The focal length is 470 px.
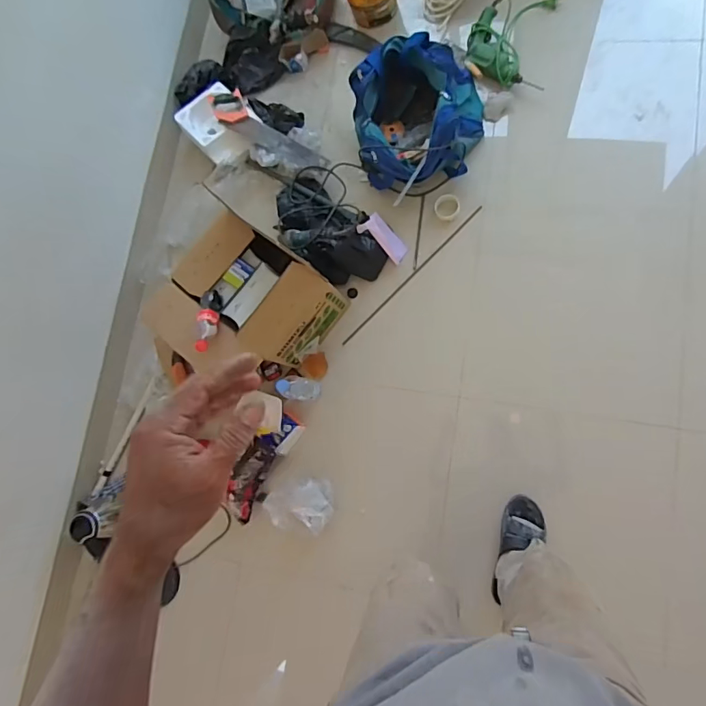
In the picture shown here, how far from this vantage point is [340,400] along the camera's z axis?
1478 mm

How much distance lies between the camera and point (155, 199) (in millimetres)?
1656

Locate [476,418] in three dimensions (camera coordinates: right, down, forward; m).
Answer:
(0.378, 0.196, 1.387)

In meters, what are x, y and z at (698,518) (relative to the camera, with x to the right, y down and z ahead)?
(0.863, 0.412, 1.099)

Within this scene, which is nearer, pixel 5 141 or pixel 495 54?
pixel 495 54

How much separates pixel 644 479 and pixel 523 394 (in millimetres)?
392

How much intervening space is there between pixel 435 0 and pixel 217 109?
32.09 inches

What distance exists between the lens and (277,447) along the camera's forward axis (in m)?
1.418

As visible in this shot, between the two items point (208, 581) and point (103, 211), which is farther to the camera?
point (103, 211)

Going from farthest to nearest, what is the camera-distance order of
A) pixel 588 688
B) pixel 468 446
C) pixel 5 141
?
pixel 5 141
pixel 468 446
pixel 588 688

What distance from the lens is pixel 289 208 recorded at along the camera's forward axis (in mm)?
1532

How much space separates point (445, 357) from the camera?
139.3cm

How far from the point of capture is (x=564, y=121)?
4.772 feet

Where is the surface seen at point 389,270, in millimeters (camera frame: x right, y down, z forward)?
(121, -259, 1450)

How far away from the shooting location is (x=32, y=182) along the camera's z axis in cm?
167.7

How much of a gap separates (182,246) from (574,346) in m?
1.316

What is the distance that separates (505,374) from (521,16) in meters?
1.175

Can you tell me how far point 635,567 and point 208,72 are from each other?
203.4cm

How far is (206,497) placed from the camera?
1.133ft

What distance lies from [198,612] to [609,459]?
50.98 inches

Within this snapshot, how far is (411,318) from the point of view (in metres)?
1.432

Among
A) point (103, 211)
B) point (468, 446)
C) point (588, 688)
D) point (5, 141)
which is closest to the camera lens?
point (588, 688)

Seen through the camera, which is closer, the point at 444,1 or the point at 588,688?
the point at 588,688
